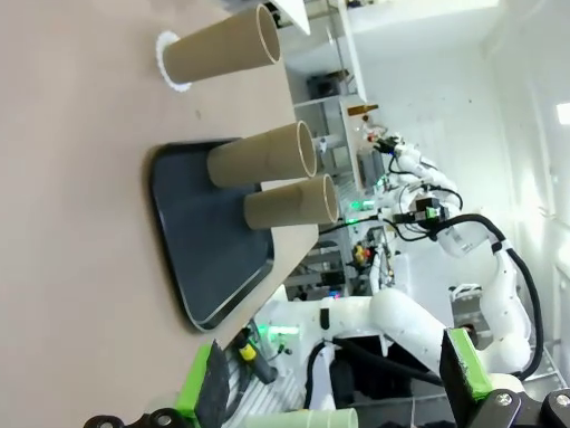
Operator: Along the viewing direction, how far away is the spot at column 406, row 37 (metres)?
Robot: 4.02m
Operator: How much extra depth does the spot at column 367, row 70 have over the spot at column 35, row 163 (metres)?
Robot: 4.84m
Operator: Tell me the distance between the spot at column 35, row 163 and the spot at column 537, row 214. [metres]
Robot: 4.82m
